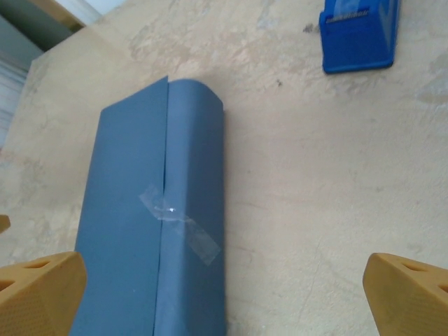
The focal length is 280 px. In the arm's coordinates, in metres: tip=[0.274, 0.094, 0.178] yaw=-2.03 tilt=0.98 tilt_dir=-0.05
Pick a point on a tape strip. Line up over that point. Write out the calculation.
Tape strip: pixel (199, 241)
Where the gripper would land: (328, 276)
Gap right in the picture: about -0.091 m
Gap up in the picture: about 0.028 m
Picture right, in the arm's axes = (cos(yaw), sin(yaw)) = (cos(-2.03), sin(-2.03)) = (-0.443, -0.896)
Picture up, in the arm's axes = (-sin(yaw), cos(yaw)) = (0.896, -0.443)
Move = gap right * picture right + gap up * picture up = -0.091 * (-0.443, -0.896) + 0.028 * (0.896, -0.443) = (0.065, 0.069) m
Target = tip + move = (0.274, 0.094) + (0.065, 0.069) = (0.339, 0.163) m
Distance to move = sqrt(0.065^2 + 0.069^2) = 0.095 m
Lined up to begin with (within 0.02 m)? 0.095 >= 0.02, so no
